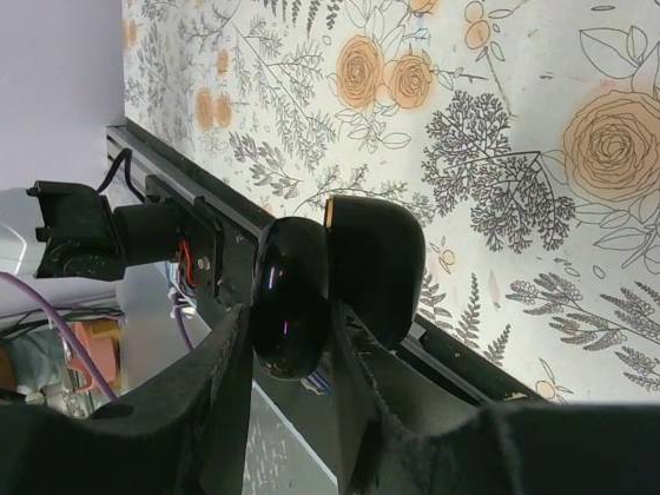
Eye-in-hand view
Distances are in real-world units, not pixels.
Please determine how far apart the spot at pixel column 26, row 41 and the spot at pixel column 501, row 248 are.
26.8 inches.

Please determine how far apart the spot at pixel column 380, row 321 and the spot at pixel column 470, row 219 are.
4.5 inches.

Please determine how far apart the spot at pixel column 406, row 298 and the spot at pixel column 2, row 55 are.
27.9 inches.

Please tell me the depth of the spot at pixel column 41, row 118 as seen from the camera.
27.0 inches.

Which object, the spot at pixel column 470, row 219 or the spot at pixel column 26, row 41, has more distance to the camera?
The spot at pixel column 26, row 41.

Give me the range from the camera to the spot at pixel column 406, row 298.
5.7 inches.

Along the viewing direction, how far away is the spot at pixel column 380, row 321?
5.8 inches.

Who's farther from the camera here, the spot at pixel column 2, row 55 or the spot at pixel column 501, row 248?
The spot at pixel column 2, row 55.

